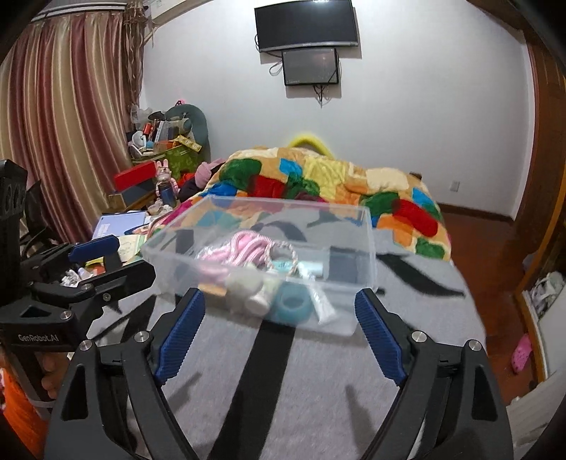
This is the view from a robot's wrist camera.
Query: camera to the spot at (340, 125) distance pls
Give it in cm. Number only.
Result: 147
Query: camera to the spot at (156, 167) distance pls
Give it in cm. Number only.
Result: 111
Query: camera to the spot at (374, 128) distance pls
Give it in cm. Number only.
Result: 140
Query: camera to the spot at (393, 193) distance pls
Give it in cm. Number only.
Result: 68
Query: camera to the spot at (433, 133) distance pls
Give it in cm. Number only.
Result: 124
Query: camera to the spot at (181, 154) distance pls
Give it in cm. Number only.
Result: 158
